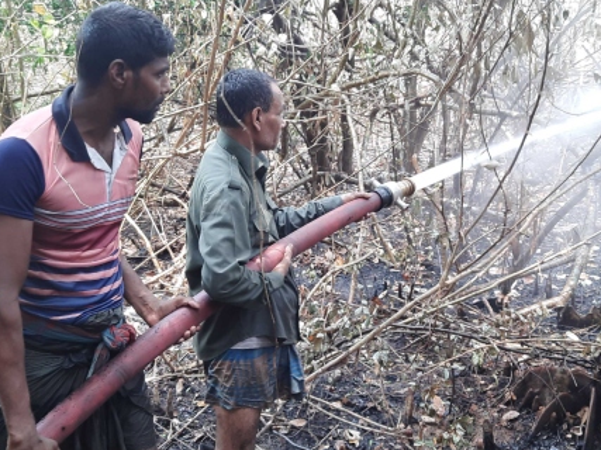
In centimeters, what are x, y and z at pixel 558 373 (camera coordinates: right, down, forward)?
(149, 86, 386)

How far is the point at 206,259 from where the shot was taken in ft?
7.54

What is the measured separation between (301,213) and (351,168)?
11.6 ft

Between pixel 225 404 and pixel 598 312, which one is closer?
pixel 225 404

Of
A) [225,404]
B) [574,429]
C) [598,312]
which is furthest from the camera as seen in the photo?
[598,312]

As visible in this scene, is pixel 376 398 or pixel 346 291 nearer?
pixel 376 398

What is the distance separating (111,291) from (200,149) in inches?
75.3

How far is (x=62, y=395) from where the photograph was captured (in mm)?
2171

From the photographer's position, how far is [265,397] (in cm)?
252

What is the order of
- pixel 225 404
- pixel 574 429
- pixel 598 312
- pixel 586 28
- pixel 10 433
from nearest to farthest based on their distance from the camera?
pixel 10 433, pixel 225 404, pixel 574 429, pixel 598 312, pixel 586 28

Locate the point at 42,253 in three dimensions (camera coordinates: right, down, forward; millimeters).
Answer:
(-744, 84, 1994)

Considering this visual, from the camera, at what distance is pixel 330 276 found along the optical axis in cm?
444

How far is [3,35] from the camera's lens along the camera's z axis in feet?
16.6

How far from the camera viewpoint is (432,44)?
550cm

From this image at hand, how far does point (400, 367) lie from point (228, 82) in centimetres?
262

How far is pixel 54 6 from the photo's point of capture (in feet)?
22.1

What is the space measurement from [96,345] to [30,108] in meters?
4.40

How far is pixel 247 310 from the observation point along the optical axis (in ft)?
8.16

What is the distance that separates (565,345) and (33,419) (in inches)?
119

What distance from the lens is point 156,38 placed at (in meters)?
2.00

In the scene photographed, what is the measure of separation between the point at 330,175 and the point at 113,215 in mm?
3822

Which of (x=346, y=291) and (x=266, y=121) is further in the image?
(x=346, y=291)

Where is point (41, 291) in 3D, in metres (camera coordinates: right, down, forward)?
(-0.77, 0.20, 2.05)
